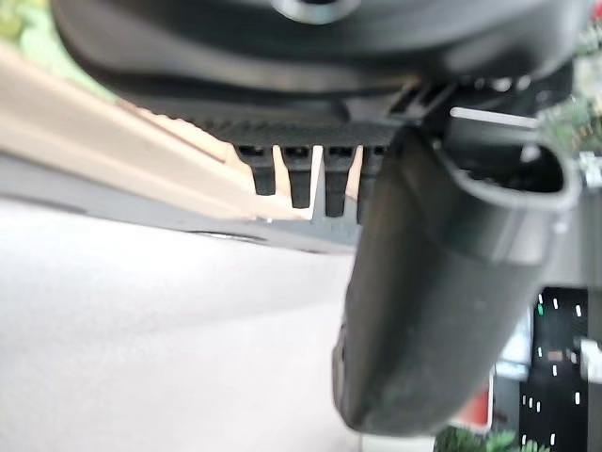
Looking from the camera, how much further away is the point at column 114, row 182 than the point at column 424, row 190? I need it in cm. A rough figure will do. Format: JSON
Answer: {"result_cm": 17}
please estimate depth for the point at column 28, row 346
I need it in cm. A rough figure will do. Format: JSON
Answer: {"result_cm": 48}
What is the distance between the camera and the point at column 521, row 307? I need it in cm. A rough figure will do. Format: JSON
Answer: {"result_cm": 6}
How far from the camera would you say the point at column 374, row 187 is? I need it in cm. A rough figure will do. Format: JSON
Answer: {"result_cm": 7}
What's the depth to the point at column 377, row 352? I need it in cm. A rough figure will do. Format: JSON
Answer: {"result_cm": 8}
